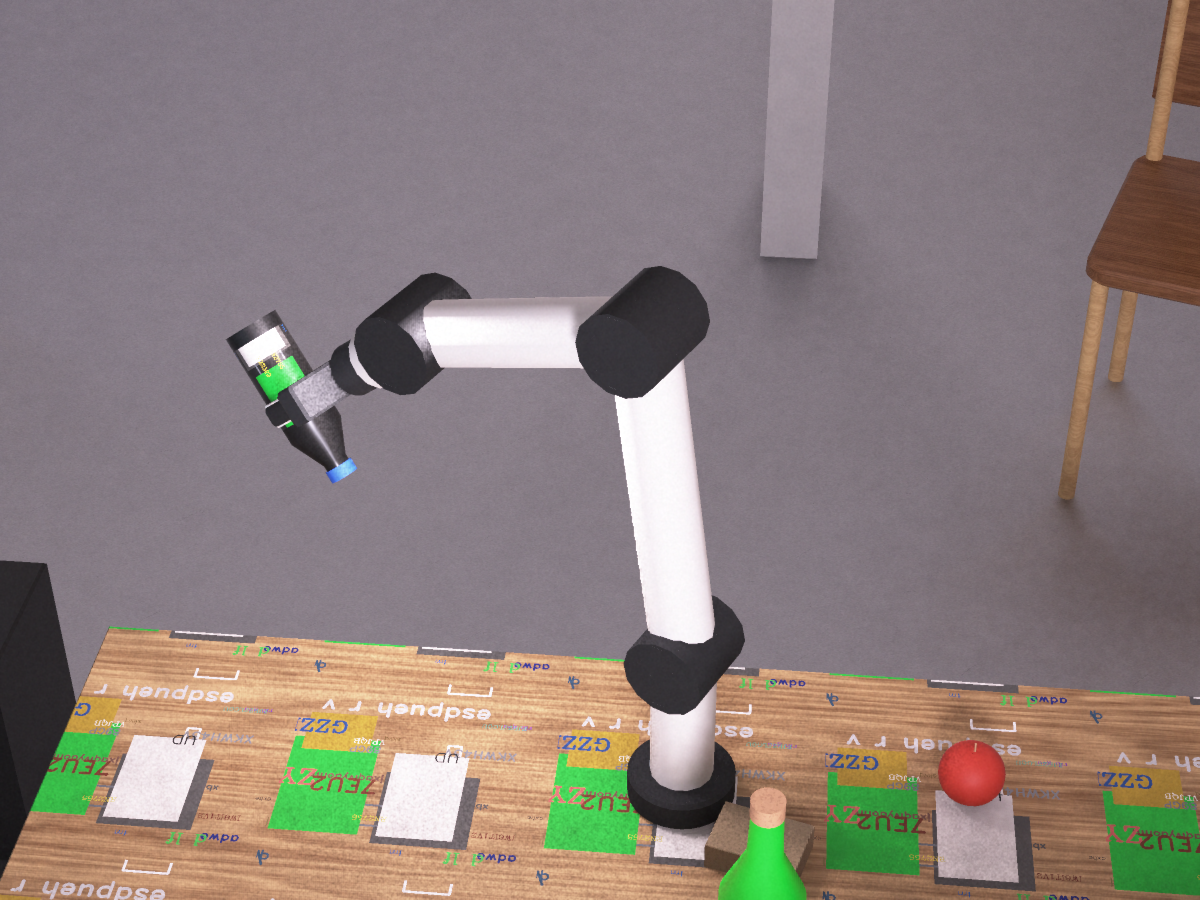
How far from the camera would you say point <692, 761> is?
around 2.09 meters
Estimate how far from the lens point <311, 587> is.
around 3.40 meters
What is the distance between the camera and the bottle located at <277, 373>?
around 2.13 meters
Would you say point <624, 640> is behind point <312, 435>, depth-wise, from the camera's view? Answer yes or no.
yes
Straight-line distance, point <710, 868> to the bottle located at <277, 373>?
around 0.66 meters
is point <710, 868> closer than 3 meters to the camera
Answer yes or no.
yes
Find the depth of point <416, 287>.
around 2.00 meters
Report the depth value at point <639, 393>.
around 1.83 meters
